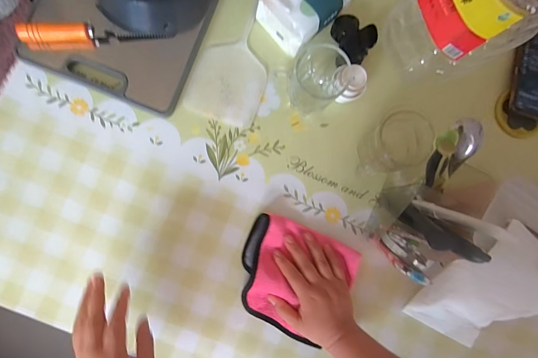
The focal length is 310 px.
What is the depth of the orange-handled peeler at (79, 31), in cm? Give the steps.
Endpoints: (15, 32), (171, 33)
True size ≈ 23.1 cm
Size in the image = sqrt((171 - 15)^2 + (33 - 32)^2) = 156 px
Distance = focal length * true size / size in the image = 310 * 23.1 / 156 = 45.9 cm
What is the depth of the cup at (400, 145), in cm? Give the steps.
Endpoints: (359, 141), (434, 141)
True size ≈ 11.0 cm
Size in the image = 434 - 359 = 75 px
Distance = focal length * true size / size in the image = 310 * 11.0 / 75 = 45.5 cm
